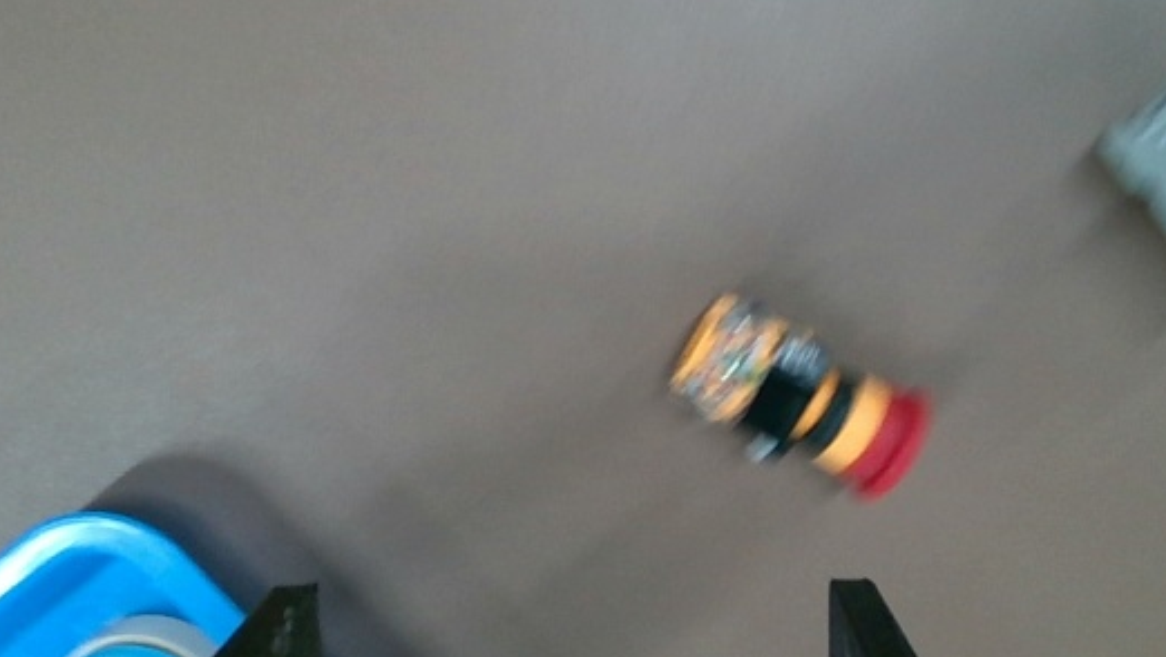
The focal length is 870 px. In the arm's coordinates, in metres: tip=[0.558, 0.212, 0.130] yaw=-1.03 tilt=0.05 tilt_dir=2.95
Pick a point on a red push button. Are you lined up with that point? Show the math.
Red push button: at (805, 401)
Where the gripper would land: (608, 395)
Offset right in the picture ~ 0.062 m
Offset up in the picture ~ 0.006 m
Picture right, in the arm's axes = (cos(yaw), sin(yaw)) = (cos(-1.03), sin(-1.03)) = (0.515, -0.857)
Picture up, in the arm's axes = (-sin(yaw), cos(yaw)) = (0.857, 0.515)
Move = offset right * picture right + offset up * picture up = 0.062 * (0.515, -0.857) + 0.006 * (0.857, 0.515) = (0.037, -0.050) m
Goal = tip + move = (0.558, 0.212) + (0.037, -0.050) = (0.595, 0.162) m
Length of the move = sqrt(0.037**2 + (-0.050)**2) = 0.062 m
Lined up (within 0.02 m)? 0.062 >= 0.02, so no
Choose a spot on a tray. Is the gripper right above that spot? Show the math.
Tray: at (34, 582)
Where the gripper would land: (608, 395)
Offset right in the picture ~ -0.188 m
Offset up in the picture ~ -0.054 m
Picture right, in the arm's axes = (cos(yaw), sin(yaw)) = (cos(-1.03), sin(-1.03)) = (0.515, -0.857)
Picture up, in the arm's axes = (-sin(yaw), cos(yaw)) = (0.857, 0.515)
Move = offset right * picture right + offset up * picture up = -0.188 * (0.515, -0.857) + (-0.054) * (0.857, 0.515) = (-0.143, 0.133) m
Goal = tip + move = (0.558, 0.212) + (-0.143, 0.133) = (0.415, 0.345) m
Length of the move = sqrt((-0.143)**2 + 0.133**2) = 0.195 m
Lined up (within 0.02 m)? 0.195 >= 0.02, so no
